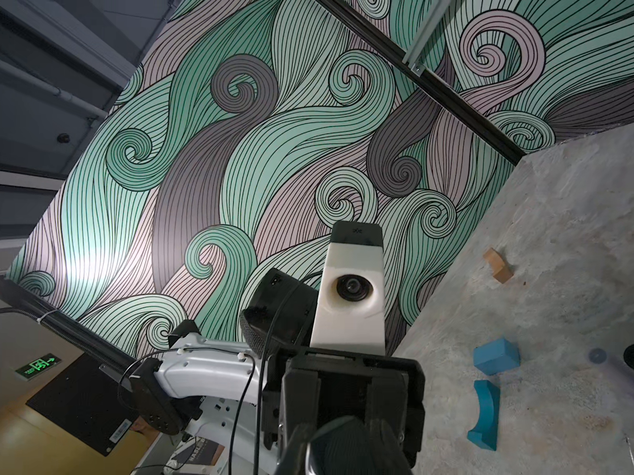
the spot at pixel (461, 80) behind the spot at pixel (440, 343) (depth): 14.8 cm.
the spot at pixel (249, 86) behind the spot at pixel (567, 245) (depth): 33.6 cm.
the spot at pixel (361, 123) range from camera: 69.6 cm.
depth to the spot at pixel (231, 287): 73.3 cm.
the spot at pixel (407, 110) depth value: 68.8 cm.
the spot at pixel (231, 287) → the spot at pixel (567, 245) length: 70.6 cm.
